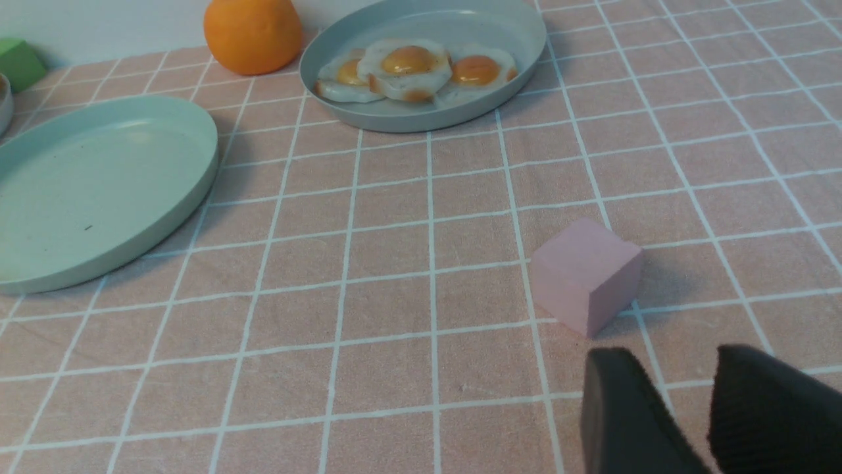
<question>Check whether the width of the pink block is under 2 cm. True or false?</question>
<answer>false</answer>
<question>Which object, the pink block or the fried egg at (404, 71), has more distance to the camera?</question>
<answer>The fried egg is further.</answer>
